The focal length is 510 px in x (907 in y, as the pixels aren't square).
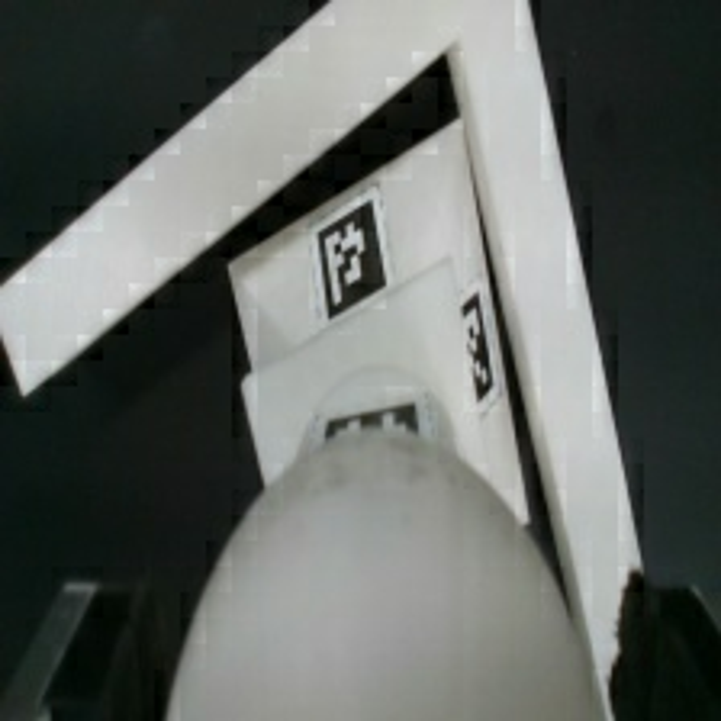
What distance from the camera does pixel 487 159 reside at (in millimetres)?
150

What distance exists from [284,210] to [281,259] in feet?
0.035

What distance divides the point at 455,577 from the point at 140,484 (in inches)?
6.66

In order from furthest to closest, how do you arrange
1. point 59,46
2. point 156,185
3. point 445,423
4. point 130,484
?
1. point 130,484
2. point 59,46
3. point 156,185
4. point 445,423

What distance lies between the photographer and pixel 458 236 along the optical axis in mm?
170

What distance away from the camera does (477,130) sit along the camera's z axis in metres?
0.149

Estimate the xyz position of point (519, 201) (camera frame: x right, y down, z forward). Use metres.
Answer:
(0.046, -0.026, 0.151)

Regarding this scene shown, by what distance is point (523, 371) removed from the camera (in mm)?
162

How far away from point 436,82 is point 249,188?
66 mm

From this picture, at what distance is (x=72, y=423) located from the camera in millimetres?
197

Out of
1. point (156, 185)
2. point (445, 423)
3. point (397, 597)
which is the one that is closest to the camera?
point (397, 597)

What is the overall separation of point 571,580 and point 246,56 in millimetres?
150

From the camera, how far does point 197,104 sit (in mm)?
178

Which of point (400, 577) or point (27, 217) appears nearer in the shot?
point (400, 577)

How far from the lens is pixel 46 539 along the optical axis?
204 millimetres

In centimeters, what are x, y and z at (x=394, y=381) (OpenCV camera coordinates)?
(0.7, 0.4, 12.6)

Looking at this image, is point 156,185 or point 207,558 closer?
point 156,185

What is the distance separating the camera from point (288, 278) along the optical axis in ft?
0.572

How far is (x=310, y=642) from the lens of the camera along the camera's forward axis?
6.1cm

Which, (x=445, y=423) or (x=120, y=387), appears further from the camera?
(x=120, y=387)

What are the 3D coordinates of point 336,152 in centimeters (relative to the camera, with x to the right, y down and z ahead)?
(-1.0, -4.0, 17.7)

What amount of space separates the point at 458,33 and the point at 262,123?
0.193ft

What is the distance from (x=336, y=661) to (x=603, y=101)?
0.157 m
